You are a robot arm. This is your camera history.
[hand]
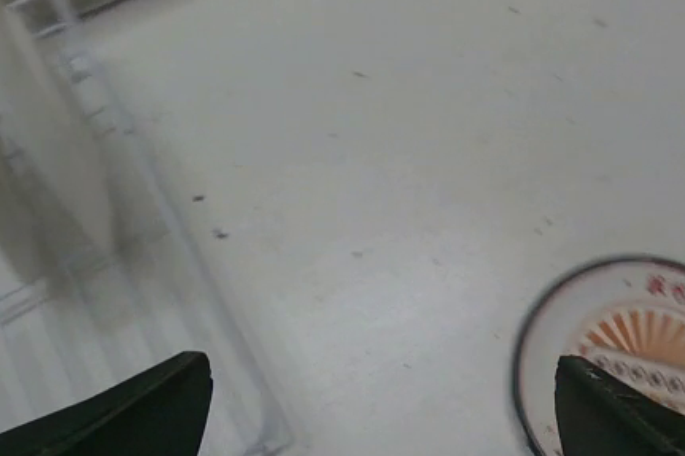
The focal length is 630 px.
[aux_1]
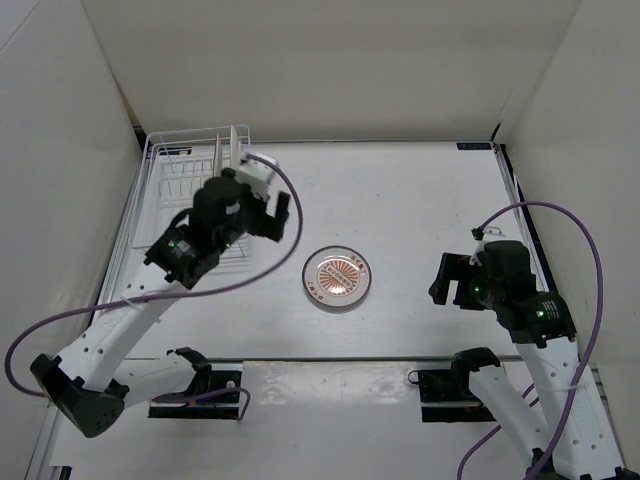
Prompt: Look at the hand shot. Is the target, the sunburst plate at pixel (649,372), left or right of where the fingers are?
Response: Right.

